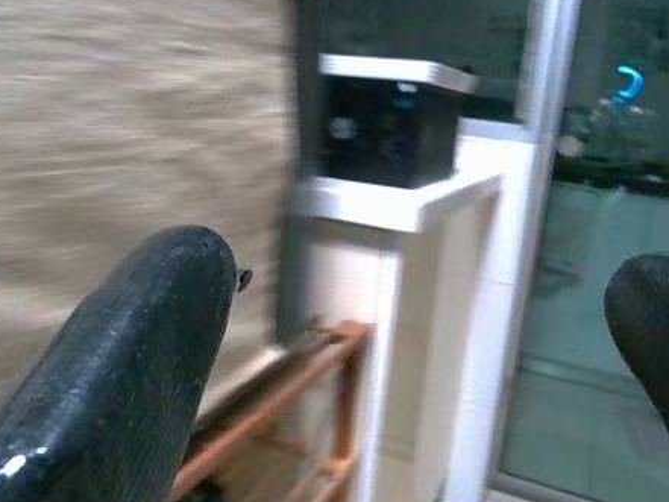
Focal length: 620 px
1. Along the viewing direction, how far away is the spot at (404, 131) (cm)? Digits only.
78.4
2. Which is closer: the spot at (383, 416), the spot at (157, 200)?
spot at (157, 200)
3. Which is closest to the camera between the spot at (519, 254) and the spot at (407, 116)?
spot at (407, 116)
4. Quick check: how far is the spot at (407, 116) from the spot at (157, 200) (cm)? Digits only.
45.5
